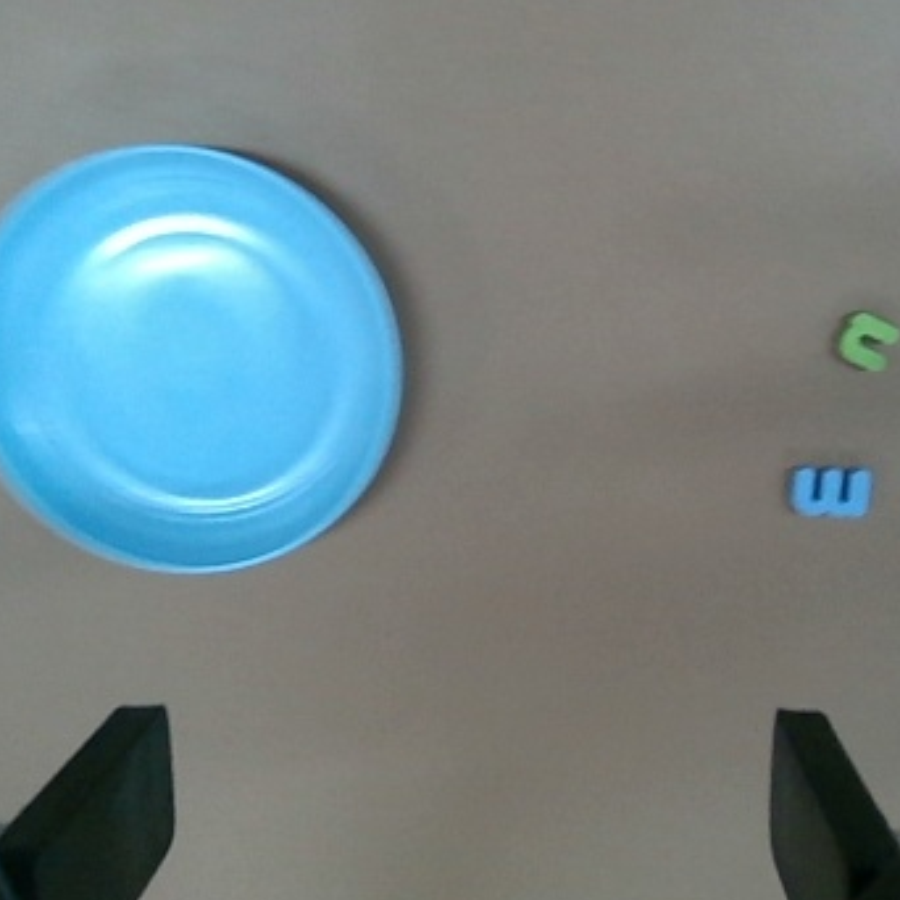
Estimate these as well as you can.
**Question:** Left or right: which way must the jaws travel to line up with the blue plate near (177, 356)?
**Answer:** left

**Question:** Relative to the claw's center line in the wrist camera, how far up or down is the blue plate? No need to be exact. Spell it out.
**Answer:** five centimetres up

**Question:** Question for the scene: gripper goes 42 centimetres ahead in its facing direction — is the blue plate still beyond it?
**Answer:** nope

